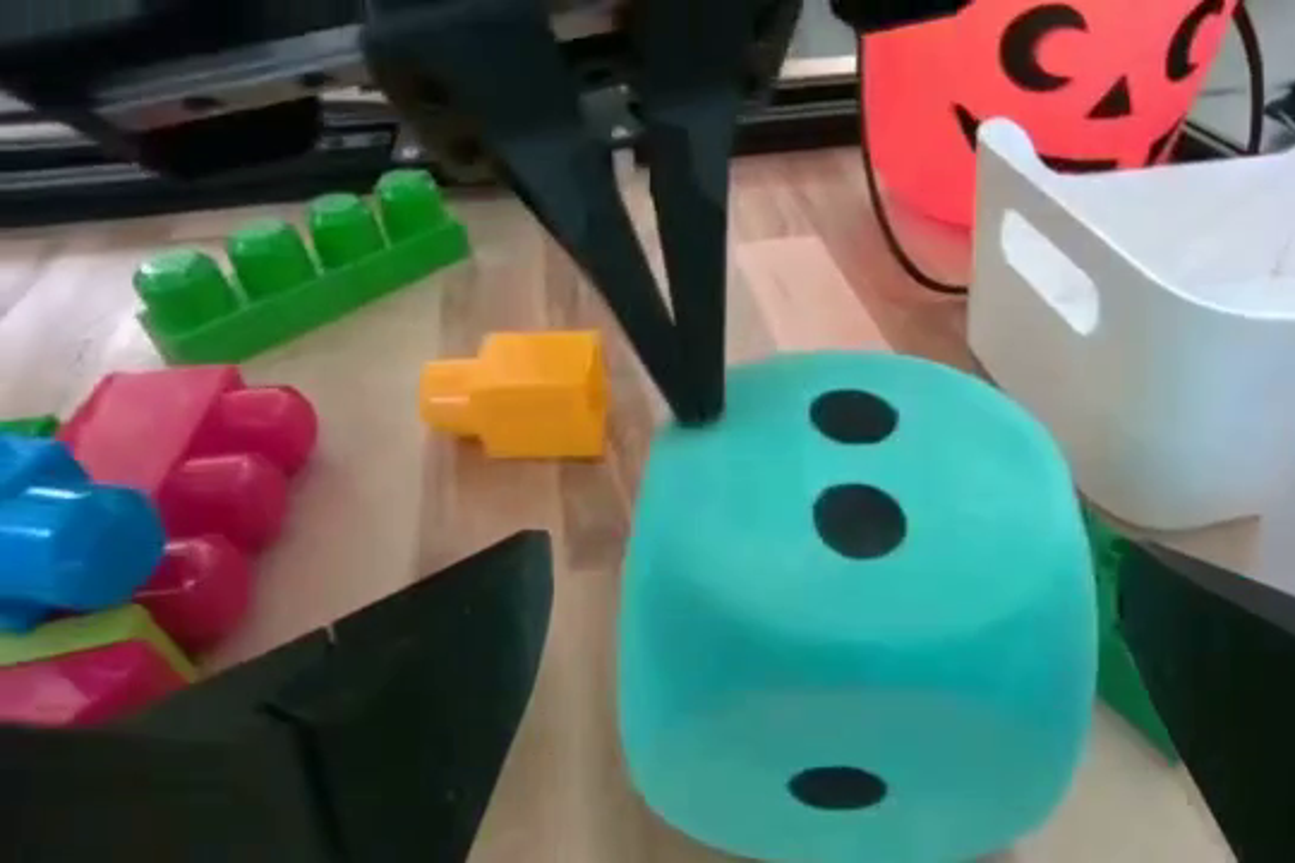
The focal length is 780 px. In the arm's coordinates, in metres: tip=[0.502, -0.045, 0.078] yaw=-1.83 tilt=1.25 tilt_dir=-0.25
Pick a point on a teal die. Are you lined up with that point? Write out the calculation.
Teal die: at (857, 595)
Going straight down, the gripper lands at: (838, 618)
Error right in the image ~ 0.003 m
Error up in the image ~ 0.004 m
Image right, in the arm's axes = (cos(yaw), sin(yaw)) = (cos(-1.83), sin(-1.83)) = (-0.256, -0.967)
Image up, in the arm's axes = (-sin(yaw), cos(yaw)) = (0.967, -0.256)
Move = error right * image right + error up * image up = 0.003 * (-0.256, -0.967) + 0.004 * (0.967, -0.256) = (0.003, -0.004) m
Goal = tip + move = (0.502, -0.045) + (0.003, -0.004) = (0.505, -0.049) m
Length of the move = sqrt(0.003**2 + (-0.004)**2) = 0.005 m
Lined up (within 0.02 m)? 0.005 < 0.02, so yes
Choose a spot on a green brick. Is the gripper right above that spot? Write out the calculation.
Green brick: at (219, 315)
Going straight down, the gripper lands at: (838, 618)
Error right in the image ~ -0.218 m
Error up in the image ~ 0.181 m
Image right, in the arm's axes = (cos(yaw), sin(yaw)) = (cos(-1.83), sin(-1.83)) = (-0.256, -0.967)
Image up, in the arm's axes = (-sin(yaw), cos(yaw)) = (0.967, -0.256)
Move = error right * image right + error up * image up = -0.218 * (-0.256, -0.967) + 0.181 * (0.967, -0.256) = (0.231, 0.164) m
Goal = tip + move = (0.502, -0.045) + (0.231, 0.164) = (0.733, 0.119) m
Length of the move = sqrt(0.231**2 + 0.164**2) = 0.283 m
Lined up (within 0.02 m)? 0.283 >= 0.02, so no
